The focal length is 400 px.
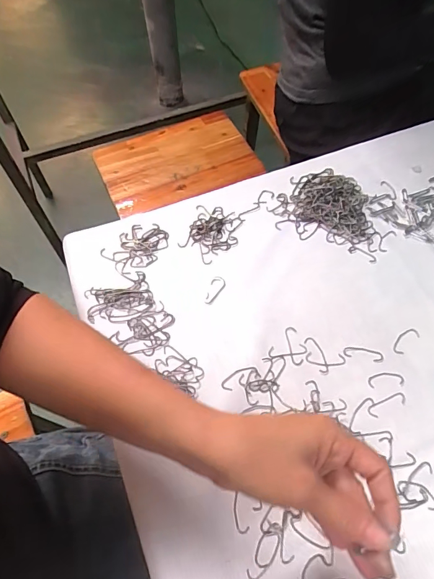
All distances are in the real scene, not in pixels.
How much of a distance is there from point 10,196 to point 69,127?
40.8 centimetres

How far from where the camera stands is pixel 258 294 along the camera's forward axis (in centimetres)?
46.7

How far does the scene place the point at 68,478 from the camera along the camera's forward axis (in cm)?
41.0

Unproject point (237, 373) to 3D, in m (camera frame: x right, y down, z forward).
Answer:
(0.021, 0.087, 0.417)

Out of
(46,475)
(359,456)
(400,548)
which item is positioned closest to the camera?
(359,456)

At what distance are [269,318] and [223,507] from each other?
19.2 cm

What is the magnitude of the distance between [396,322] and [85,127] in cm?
182.7

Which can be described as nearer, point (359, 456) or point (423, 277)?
point (359, 456)

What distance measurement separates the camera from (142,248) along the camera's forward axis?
49.6 centimetres

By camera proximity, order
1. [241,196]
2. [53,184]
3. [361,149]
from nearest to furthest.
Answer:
1. [241,196]
2. [361,149]
3. [53,184]

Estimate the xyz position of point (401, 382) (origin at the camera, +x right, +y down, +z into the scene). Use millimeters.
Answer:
(189, 96, 415)

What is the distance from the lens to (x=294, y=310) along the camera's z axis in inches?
17.97

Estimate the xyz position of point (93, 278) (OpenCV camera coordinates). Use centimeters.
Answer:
(-14.6, -1.4, 47.9)

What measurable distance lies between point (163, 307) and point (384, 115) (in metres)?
0.513

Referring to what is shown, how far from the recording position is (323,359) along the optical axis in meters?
0.428

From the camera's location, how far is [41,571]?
362 mm

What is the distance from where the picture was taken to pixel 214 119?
867 mm

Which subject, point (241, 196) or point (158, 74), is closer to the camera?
point (241, 196)

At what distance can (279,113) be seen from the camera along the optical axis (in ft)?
2.551

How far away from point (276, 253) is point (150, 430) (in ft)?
0.974

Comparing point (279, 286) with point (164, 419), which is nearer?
point (164, 419)

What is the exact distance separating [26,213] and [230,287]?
1.433m

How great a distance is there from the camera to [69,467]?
0.419 metres
